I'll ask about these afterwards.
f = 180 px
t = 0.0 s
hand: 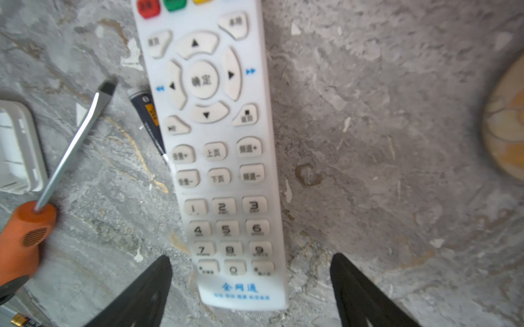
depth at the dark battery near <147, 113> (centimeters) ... 9.0
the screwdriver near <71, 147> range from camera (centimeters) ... 11.1
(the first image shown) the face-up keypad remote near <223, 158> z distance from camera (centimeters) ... 7.6
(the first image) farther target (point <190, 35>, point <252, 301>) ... point <252, 301>
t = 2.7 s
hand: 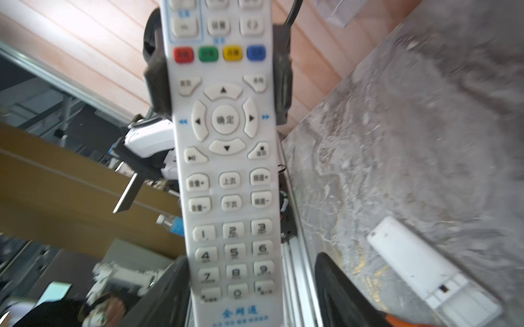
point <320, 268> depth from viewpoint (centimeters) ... 8.8
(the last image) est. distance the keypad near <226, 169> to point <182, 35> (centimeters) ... 5.3
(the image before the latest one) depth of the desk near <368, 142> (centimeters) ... 8.6
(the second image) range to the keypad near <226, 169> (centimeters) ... 8.0
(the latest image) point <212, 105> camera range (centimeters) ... 7.6
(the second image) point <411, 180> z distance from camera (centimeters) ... 29.9
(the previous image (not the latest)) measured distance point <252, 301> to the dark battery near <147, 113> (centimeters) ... 10.4
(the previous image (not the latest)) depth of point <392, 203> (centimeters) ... 9.2
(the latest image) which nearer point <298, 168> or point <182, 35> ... point <182, 35>
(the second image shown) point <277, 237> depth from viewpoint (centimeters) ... 8.7
